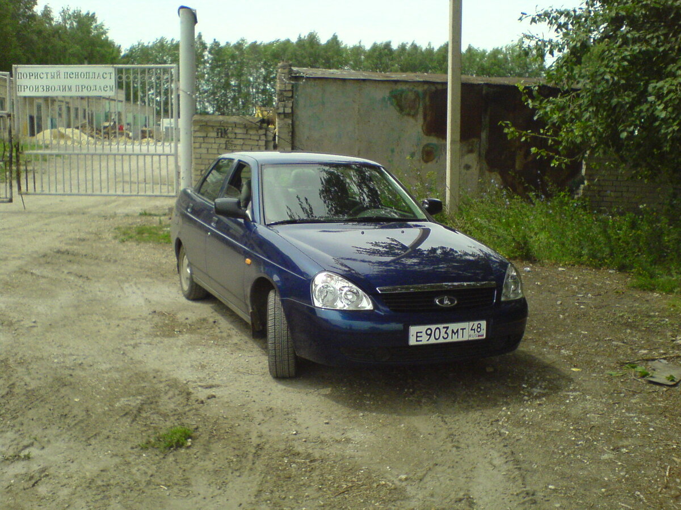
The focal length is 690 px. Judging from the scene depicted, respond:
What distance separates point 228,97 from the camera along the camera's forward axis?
256 feet

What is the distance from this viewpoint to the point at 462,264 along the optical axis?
173 inches

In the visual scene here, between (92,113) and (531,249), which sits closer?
(531,249)

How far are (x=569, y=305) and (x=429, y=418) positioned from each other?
3.19m

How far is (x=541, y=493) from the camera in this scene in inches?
123

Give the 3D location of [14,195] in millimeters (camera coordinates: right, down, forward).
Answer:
(-6483, -1190, 13773)

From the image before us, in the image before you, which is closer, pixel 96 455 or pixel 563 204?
pixel 96 455

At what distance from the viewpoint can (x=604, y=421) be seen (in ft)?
12.9

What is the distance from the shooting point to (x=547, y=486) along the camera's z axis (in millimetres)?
3178

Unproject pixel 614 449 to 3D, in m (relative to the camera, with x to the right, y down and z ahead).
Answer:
(1.41, 1.00, 3.56)

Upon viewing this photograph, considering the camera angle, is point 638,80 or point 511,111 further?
point 511,111

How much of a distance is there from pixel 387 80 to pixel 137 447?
30.2 feet

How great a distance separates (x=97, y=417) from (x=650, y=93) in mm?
6011

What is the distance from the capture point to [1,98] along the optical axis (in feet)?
42.2

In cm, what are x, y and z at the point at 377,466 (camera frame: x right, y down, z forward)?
(18, 103, 337)

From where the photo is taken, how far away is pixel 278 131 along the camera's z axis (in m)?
11.4

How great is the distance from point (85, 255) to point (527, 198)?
7.28m

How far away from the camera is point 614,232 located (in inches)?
331

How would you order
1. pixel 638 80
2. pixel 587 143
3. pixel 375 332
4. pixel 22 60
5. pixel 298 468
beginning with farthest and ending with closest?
pixel 22 60
pixel 587 143
pixel 638 80
pixel 375 332
pixel 298 468

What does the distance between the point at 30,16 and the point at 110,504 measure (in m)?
67.0

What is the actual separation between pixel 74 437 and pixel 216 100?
76.6 meters

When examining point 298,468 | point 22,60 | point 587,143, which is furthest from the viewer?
point 22,60

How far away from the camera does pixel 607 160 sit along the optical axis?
11.0 metres
